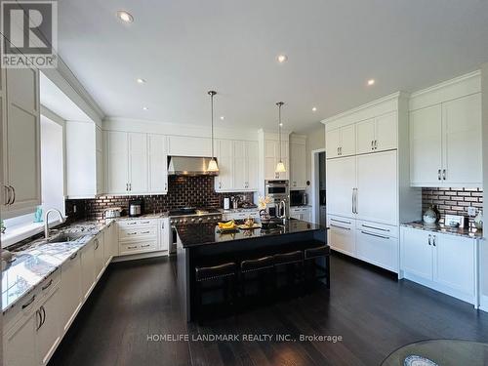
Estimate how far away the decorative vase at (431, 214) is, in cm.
332.6
